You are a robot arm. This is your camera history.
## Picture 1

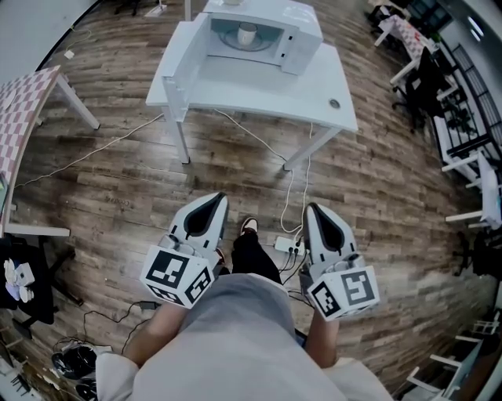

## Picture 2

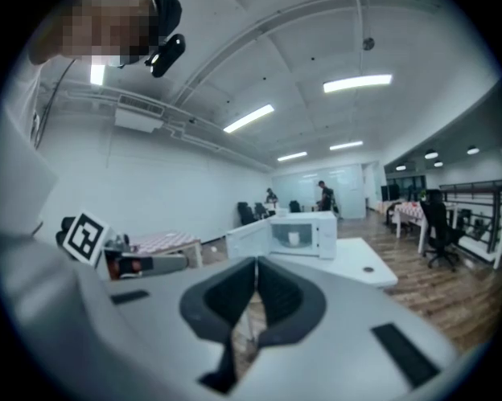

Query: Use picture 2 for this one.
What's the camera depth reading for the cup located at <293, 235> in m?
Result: 0.78
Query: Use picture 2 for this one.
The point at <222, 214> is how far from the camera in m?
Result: 3.93
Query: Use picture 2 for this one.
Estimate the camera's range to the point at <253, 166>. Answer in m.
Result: 5.56
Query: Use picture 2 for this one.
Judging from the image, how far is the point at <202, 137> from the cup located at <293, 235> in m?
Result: 3.76
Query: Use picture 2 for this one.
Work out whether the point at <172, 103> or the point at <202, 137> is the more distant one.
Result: point at <202, 137>
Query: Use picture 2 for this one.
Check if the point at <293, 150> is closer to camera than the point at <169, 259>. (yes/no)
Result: no
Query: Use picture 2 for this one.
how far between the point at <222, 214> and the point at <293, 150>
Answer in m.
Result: 4.54
